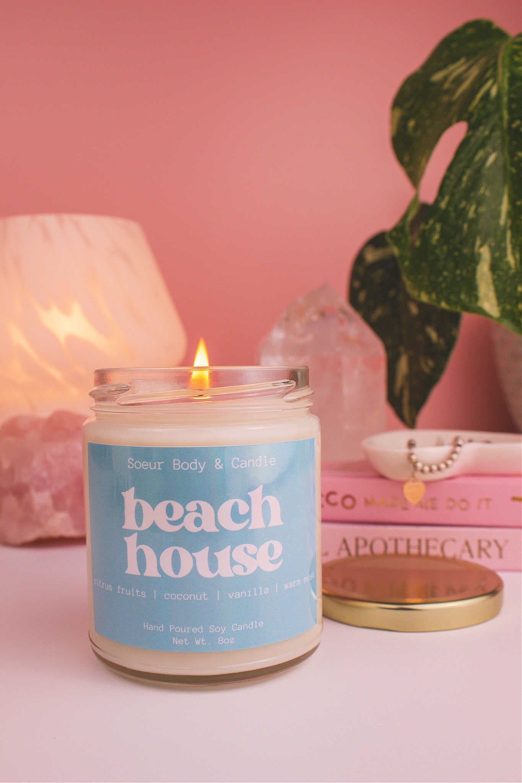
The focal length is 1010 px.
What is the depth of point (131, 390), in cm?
32.2
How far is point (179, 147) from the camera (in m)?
0.650
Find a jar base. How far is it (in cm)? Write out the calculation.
Pixel: (202, 676)
Opposite edges: (103, 664), (316, 648)
Apparent size = √((316 − 103)² + (664 − 648)²) = 214 px
Actual size ≈ 6.7 cm
Distance = focal length × actual size / apparent size = 1010 × 6.7 / 214 = 31.6 cm
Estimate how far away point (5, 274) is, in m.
0.528
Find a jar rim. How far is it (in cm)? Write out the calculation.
Pixel: (197, 384)
Opposite edges: (94, 387), (307, 382)
Apparent size = √((307 − 94)² + (387 − 382)²) = 213 px
Actual size ≈ 6.7 cm
Distance = focal length × actual size / apparent size = 1010 × 6.7 / 213 = 31.8 cm
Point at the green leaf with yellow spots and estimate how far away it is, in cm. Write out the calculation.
Pixel: (401, 327)
Opposite edges: (370, 239), (426, 398)
Apparent size = √((426 − 370)² + (398 − 239)²) = 169 px
Actual size ≈ 9.9 cm
Distance = focal length × actual size / apparent size = 1010 × 9.9 / 169 = 59.2 cm
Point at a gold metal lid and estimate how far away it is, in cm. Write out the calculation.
Pixel: (410, 593)
Opposite edges: (322, 590), (501, 596)
Apparent size = √((501 − 322)² + (596 − 590)²) = 179 px
Actual size ≈ 6.7 cm
Distance = focal length × actual size / apparent size = 1010 × 6.7 / 179 = 37.8 cm
